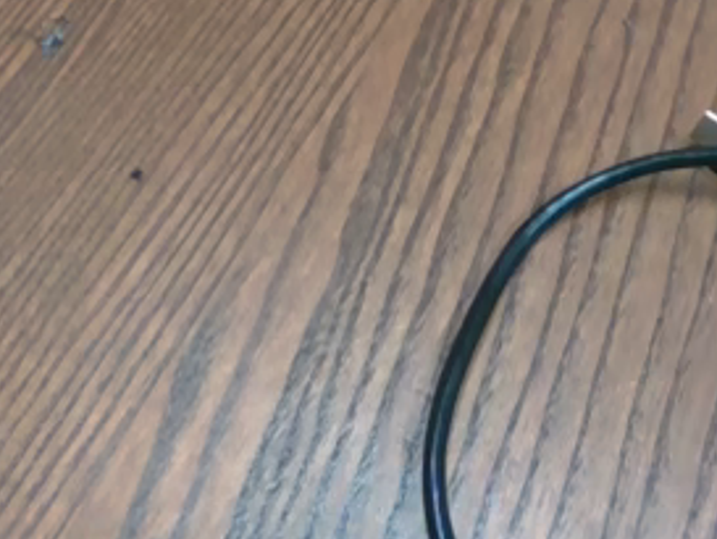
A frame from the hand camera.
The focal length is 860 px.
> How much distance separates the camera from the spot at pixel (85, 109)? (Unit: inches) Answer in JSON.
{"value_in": 9.4}
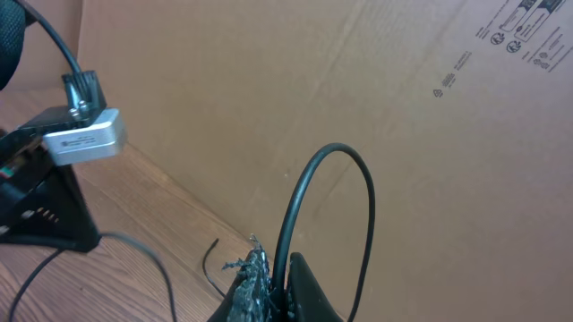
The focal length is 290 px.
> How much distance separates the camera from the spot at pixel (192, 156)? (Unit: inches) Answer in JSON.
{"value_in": 29.5}
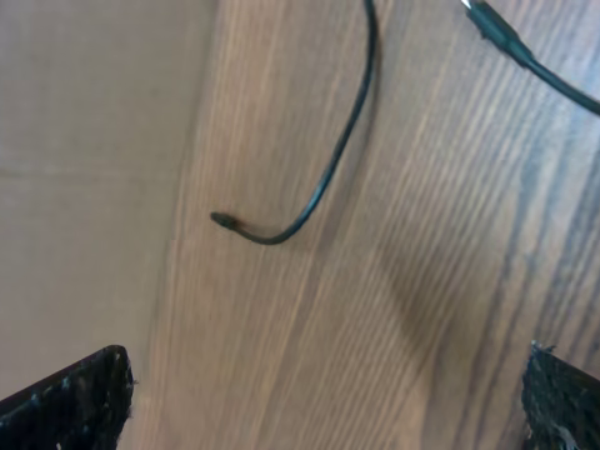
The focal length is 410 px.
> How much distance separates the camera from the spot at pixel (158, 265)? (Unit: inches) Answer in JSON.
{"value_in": 15.4}
